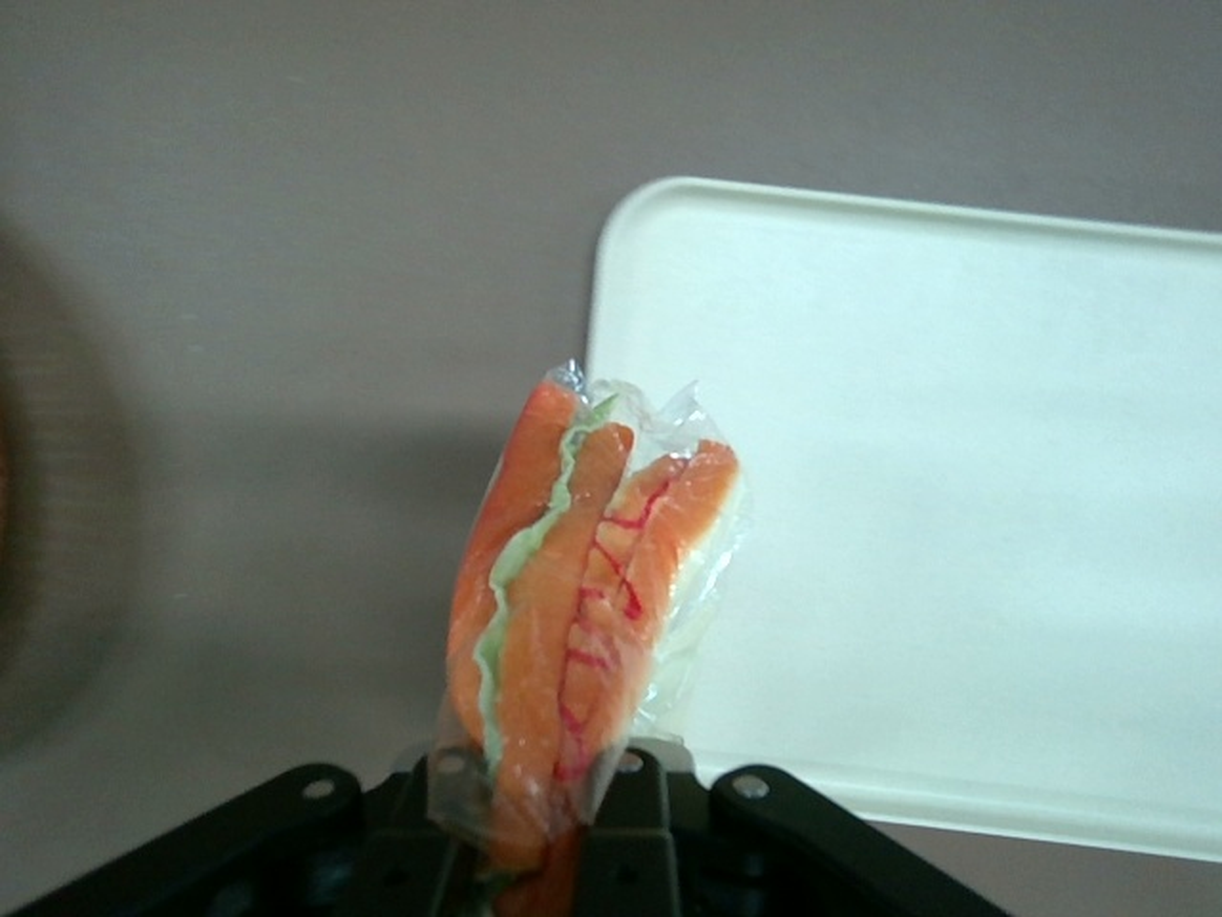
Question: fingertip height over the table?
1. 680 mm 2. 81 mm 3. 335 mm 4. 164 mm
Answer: 4. 164 mm

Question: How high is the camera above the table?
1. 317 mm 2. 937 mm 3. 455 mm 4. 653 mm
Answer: 1. 317 mm

